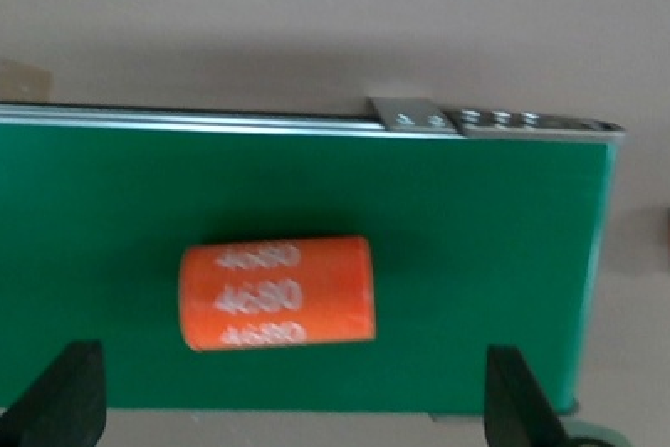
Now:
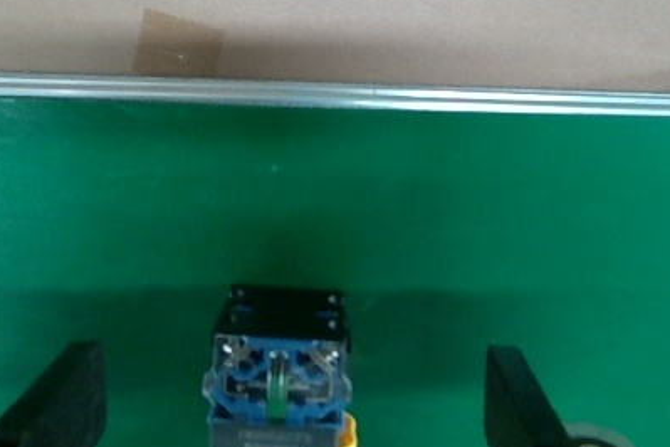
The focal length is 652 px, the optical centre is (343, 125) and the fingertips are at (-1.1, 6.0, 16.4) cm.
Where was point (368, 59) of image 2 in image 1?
[152, 91]
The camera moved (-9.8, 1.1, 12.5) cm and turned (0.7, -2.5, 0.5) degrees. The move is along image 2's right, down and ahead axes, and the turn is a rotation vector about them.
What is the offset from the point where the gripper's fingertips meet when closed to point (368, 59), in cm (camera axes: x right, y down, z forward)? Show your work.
Match in image 1: (152, 91)
Lens distortion: small
Without the rotation = (152, 91) rotated by (-0.7, 2.5, -0.5) degrees = (182, 101)
Shift in x = 182 - 368 = -186 px
Pixels from centre = 182 - 343 = -161 px
Depth = (focal length * move right - pixels from centre * move ahead) / shift = (652 * (-9.8) - (-161) * 12.5) / (-186) = (-6389.6 - (-2012.5)) / (-186) = -4377.1 / (-186) = 23.5 cm
Right of the camera = (x - centre x) * depth / focal length = (368 - 343) * 23.5 / 652 = 0.9 cm
Down from the camera = (y - centre y) * depth / focal length = (59 - 125) * 23.5 / 652 = -2.4 cm
Offset = (right, down, depth) - fingertips = (0.9, -2.4, 23.5) - (-1.1, 6.0, 16.4) = (2.0, -8.4, 7.1) cm
Between the fingers? no
